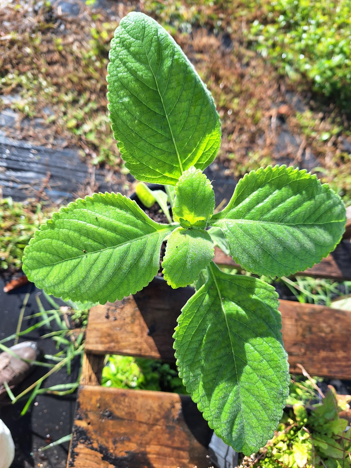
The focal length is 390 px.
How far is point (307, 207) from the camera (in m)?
0.339
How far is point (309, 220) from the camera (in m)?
0.342
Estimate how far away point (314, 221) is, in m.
0.344
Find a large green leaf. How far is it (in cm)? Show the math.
Pixel: (234, 358)
Edge pixels: (212, 263), (248, 454)
Apparent size = sqrt((248 - 212)**2 + (454 - 263)**2) = 194 px
True size ~ 17.0 cm
Depth = focal length * true size / apparent size = 390 * 17.0 / 194 = 34.2 cm
